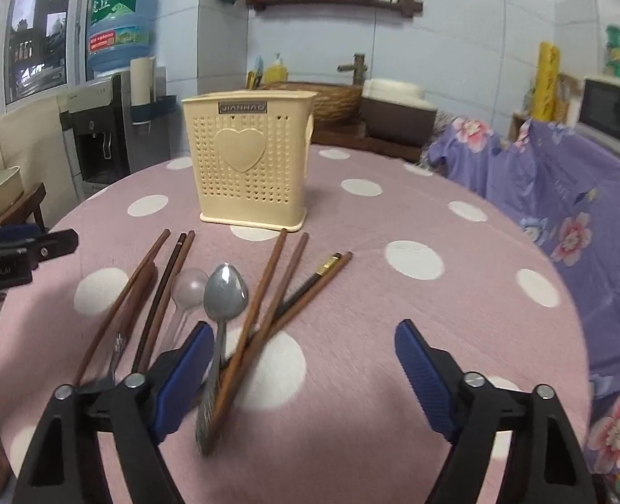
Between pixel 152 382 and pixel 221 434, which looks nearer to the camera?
pixel 152 382

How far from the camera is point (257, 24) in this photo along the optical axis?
96.2 cm

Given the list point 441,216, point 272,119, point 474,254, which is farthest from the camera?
point 441,216

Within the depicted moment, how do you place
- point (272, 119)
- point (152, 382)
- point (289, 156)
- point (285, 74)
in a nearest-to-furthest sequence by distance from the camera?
1. point (152, 382)
2. point (272, 119)
3. point (289, 156)
4. point (285, 74)

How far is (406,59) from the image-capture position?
36.74 inches

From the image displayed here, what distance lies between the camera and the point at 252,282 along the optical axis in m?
0.253

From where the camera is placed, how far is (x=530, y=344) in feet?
0.629

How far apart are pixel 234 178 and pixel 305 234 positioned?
0.337ft

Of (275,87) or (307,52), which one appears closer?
(275,87)

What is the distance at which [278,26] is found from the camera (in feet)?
3.145

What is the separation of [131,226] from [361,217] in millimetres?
316

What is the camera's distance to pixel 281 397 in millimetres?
163

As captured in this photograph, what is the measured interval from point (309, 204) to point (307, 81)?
88.6 cm

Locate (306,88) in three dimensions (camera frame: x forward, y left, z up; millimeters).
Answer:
(748, 9, 501)

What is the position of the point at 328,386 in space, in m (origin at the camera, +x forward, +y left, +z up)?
(0.172, -0.013, -0.091)

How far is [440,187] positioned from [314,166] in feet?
0.817

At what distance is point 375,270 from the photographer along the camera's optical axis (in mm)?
275

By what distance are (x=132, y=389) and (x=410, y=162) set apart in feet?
2.816

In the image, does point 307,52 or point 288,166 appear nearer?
point 288,166

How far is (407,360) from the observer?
0.097 metres

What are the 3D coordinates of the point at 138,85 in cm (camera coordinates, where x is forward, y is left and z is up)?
(64.9, 55.2, 53.9)

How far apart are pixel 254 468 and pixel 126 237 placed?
0.304 metres

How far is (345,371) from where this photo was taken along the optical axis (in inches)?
7.17
